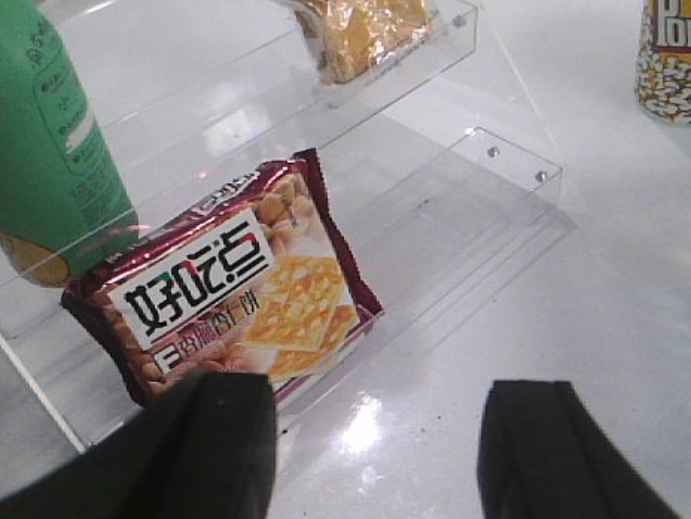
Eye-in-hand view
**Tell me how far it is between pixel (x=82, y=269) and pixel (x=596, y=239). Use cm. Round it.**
around 33 cm

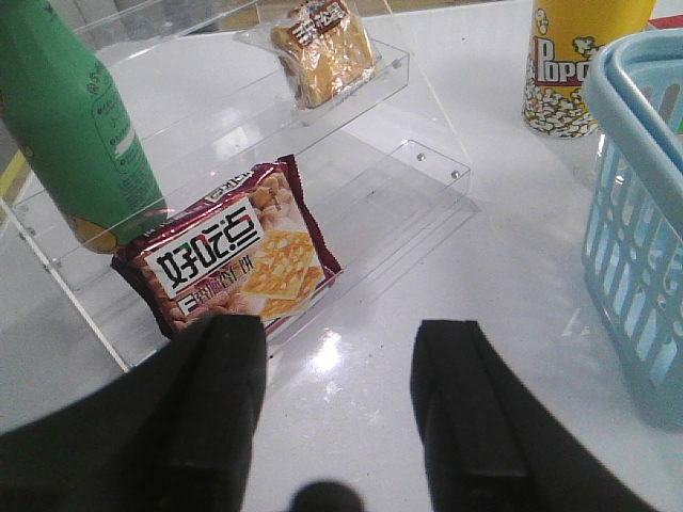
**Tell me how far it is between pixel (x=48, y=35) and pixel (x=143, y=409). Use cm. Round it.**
around 27 cm

